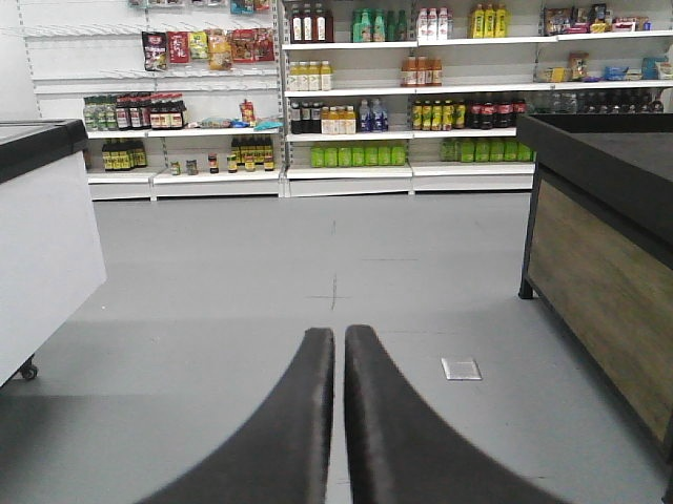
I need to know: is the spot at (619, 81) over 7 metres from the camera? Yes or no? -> No.
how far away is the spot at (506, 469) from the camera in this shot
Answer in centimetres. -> 6.7 centimetres.
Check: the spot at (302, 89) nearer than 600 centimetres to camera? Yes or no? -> Yes.
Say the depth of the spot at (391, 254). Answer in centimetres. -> 266.5 centimetres.
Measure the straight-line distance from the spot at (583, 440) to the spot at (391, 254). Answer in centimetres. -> 138.6 centimetres.
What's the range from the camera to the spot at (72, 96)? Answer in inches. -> 152.9 inches.
